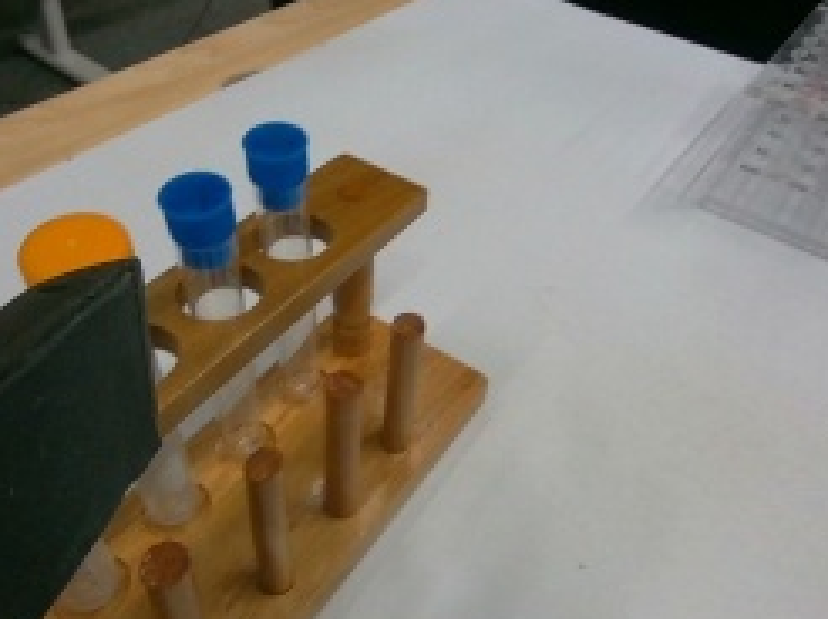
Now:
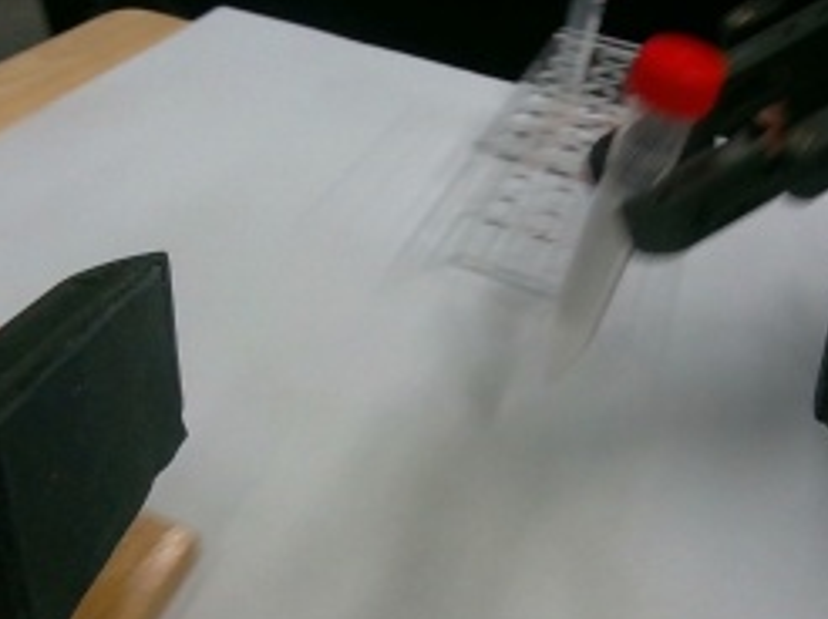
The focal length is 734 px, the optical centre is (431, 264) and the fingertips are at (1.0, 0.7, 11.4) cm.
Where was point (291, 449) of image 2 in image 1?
[558, 332]
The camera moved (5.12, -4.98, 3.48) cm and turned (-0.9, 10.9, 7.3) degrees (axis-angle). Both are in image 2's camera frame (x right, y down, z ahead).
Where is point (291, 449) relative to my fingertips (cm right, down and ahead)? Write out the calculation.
Match in image 1: (558, 332)
Lens distortion: small
With the camera's turn undone = (558, 332) rotated by (0.9, -10.9, -7.3) degrees = (424, 312)
Parallax in y = 312 - 449 = -137 px
Pixels from centre = 312 - 264 = 48 px
Depth = (focal length × move down - pixels from centre × move ahead) / parallax = (734 × (-4.98) - 48 × 3.48) / (-137) = (-3655.32 - 167.04) / (-137) = -3822.36 / (-137) = 27.9 cm
Right of the camera = (x - centre x) × depth / focal length = (291 - 431) × 27.9 / 734 = -5.3 cm
Down from the camera = (y - centre y) × depth / focal length = (449 - 264) × 27.9 / 734 = 7.0 cm
From the fingertips = (right, down, depth) - fingertips = (-5.3, 7.0, 27.9) - (1.0, 0.7, 11.4) = (-6.3, 6.3, 16.5) cm
Between the fingers? no
